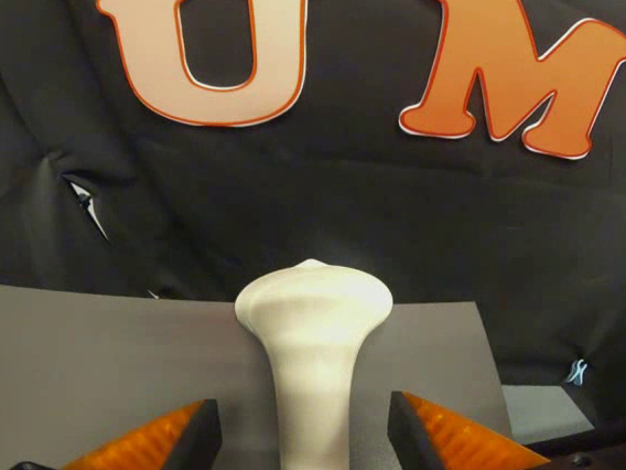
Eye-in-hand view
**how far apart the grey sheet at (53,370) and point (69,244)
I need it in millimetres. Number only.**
587

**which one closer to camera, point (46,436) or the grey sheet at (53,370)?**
point (46,436)

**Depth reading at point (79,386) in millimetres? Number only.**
224

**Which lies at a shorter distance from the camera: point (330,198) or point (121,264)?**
point (330,198)

